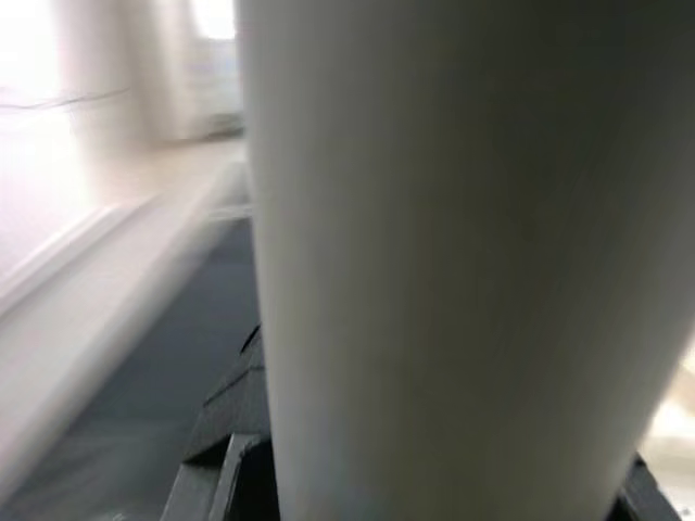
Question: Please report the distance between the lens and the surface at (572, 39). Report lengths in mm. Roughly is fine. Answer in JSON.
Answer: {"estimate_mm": 39}

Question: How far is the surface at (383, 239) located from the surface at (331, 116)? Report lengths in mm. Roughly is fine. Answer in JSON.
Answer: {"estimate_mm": 14}

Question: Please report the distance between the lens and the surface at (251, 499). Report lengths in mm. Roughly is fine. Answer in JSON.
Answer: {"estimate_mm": 63}

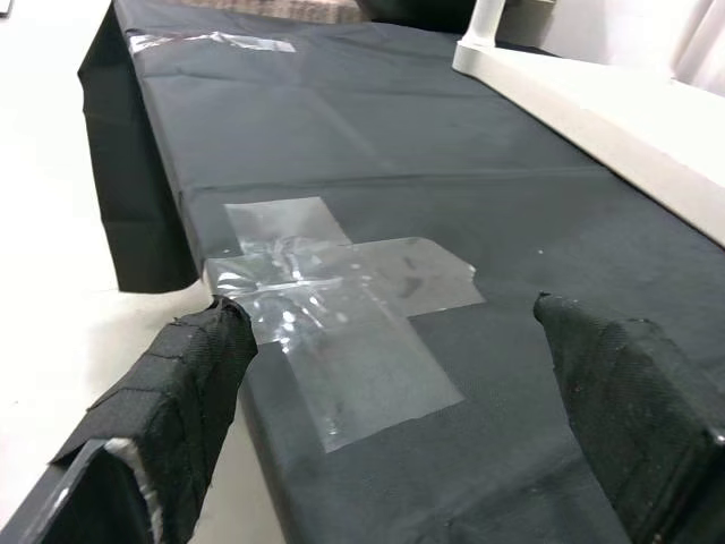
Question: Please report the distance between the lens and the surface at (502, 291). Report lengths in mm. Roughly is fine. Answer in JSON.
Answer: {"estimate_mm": 237}

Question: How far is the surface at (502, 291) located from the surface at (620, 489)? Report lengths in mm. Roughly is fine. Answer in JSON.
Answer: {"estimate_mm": 166}

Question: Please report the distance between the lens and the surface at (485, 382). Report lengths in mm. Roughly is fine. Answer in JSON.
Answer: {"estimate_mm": 184}

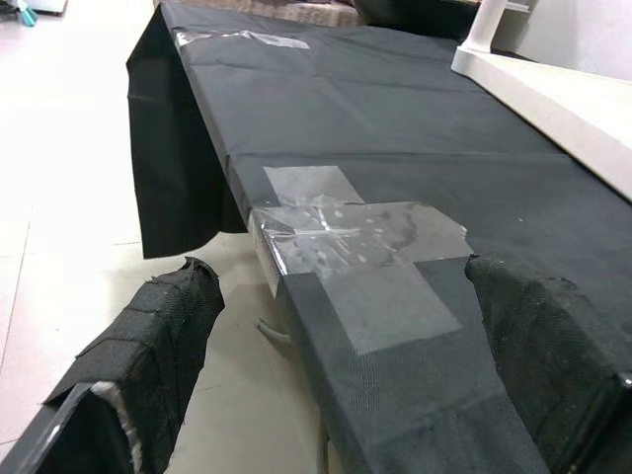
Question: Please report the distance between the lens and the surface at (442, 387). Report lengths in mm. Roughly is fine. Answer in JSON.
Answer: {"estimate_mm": 161}

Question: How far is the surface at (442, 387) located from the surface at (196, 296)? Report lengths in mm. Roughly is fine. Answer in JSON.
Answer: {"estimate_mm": 116}

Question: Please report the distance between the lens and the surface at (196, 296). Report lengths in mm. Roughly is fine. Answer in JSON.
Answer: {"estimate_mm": 88}

